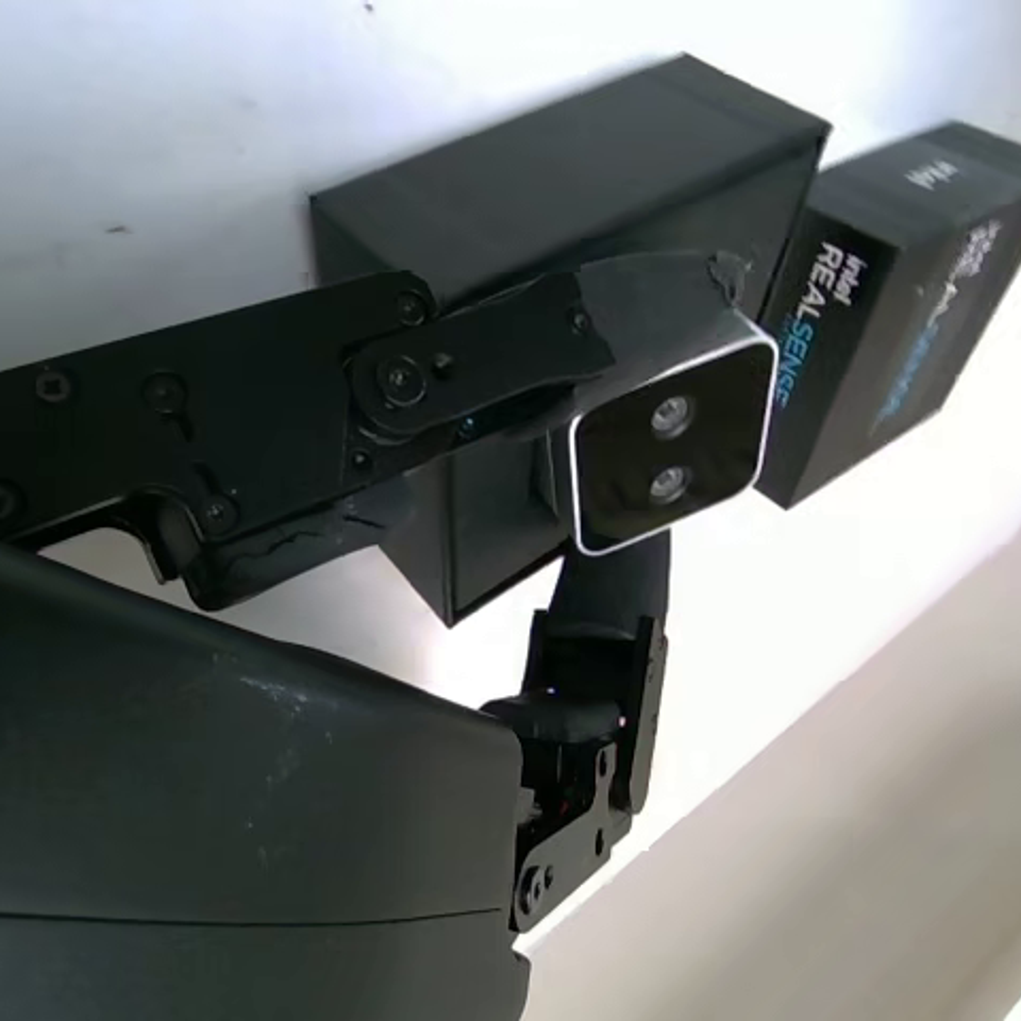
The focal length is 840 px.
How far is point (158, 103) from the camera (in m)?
0.12
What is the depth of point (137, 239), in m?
0.12
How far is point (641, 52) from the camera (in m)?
0.16
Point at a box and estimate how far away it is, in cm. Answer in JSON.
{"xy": [915, 235], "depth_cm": 20.3}
